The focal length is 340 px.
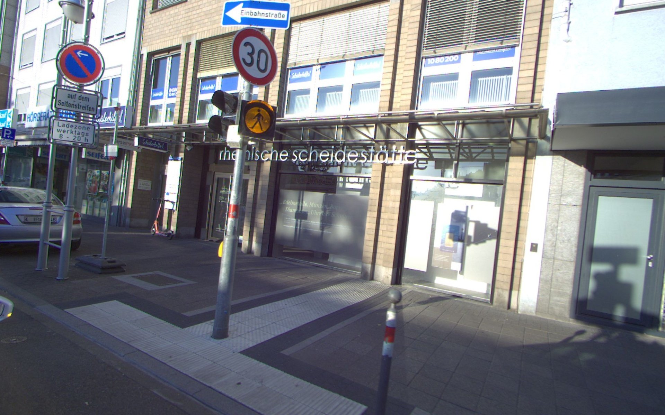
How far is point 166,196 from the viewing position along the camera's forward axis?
11.4 meters

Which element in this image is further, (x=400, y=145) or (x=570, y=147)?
(x=400, y=145)

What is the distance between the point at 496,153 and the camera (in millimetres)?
7790

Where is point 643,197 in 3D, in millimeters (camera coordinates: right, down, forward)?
(4805, -283, 5302)

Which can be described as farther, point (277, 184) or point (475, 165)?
point (277, 184)

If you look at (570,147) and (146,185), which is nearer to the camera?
(570,147)

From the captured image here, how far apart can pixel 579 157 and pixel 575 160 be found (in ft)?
0.21

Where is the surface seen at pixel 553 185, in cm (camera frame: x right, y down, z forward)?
(378, -52, 587)

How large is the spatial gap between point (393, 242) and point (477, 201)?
7.65 feet

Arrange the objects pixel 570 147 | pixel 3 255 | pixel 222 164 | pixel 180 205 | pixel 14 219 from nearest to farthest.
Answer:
pixel 570 147
pixel 14 219
pixel 3 255
pixel 180 205
pixel 222 164

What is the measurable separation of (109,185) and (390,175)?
1270 centimetres

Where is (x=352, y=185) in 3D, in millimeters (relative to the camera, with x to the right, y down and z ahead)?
(509, -839, 9631)

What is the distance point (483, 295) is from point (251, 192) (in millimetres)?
6382

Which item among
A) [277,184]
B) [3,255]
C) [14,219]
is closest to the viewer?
[14,219]

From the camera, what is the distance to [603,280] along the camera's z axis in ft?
18.1

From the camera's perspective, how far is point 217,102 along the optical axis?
3.89 meters

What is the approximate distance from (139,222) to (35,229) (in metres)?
6.35

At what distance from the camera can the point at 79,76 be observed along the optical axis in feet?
17.5

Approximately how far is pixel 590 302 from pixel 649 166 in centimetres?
274

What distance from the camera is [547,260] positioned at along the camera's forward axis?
5.85 metres

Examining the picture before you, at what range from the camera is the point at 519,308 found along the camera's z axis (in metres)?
6.19

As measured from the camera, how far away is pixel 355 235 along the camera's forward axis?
8.45 metres

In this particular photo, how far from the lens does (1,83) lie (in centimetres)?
1928
